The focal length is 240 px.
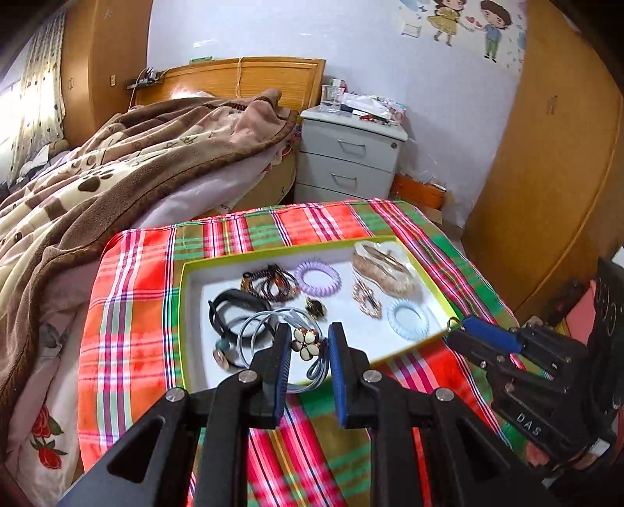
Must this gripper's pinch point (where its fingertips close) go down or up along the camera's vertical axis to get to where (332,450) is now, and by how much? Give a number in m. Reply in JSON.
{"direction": "down", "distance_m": 0.116}

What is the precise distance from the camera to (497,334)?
0.14 m

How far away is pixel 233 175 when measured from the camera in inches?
22.12

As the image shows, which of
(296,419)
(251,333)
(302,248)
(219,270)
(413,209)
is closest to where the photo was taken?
(296,419)

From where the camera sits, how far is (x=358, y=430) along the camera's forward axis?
0.17 m

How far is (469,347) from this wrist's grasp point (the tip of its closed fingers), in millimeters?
117

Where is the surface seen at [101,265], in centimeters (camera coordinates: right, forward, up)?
(-30.1, 25.3, 0.5)

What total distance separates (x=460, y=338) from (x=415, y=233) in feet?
0.89

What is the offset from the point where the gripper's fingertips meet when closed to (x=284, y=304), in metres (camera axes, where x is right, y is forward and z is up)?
(-0.025, 0.123, -0.003)

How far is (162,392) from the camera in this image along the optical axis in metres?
0.17

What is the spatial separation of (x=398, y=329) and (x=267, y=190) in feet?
2.21

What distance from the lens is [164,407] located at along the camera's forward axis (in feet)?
0.19

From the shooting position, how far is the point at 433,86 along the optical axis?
852 mm

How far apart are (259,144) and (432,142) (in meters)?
0.98

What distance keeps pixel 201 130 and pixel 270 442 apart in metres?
1.03

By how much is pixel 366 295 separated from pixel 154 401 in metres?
0.25

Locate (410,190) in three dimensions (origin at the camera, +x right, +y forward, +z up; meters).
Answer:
(0.493, 1.050, 0.380)

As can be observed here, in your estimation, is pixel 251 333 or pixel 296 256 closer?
pixel 251 333

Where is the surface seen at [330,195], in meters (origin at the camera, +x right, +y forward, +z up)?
(0.090, 0.951, 0.298)

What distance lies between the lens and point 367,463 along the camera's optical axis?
14.8cm

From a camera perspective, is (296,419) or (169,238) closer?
(296,419)

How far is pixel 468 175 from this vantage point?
42.58 inches

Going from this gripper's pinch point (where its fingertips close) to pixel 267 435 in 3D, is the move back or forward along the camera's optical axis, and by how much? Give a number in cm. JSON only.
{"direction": "forward", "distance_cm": 2.9}

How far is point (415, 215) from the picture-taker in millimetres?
434

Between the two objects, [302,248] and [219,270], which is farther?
[302,248]

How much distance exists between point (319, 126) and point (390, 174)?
0.32m

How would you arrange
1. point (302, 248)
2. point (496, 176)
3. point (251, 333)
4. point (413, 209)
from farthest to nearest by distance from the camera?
point (496, 176) > point (413, 209) > point (302, 248) > point (251, 333)
